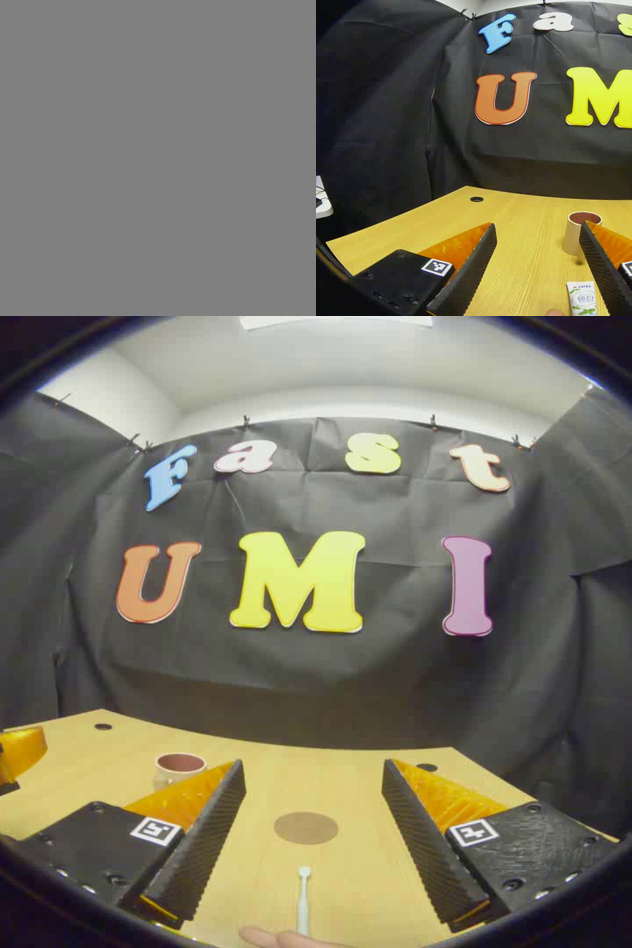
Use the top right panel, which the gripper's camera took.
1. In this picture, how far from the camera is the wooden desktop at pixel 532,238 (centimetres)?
about 33.9 cm
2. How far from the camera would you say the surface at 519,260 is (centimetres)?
about 26.7 cm
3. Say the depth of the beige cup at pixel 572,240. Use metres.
about 0.252 m
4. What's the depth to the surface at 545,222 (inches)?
about 15.9 in
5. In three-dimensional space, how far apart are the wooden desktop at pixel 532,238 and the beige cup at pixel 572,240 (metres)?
about 0.103 m
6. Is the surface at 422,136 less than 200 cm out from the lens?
yes
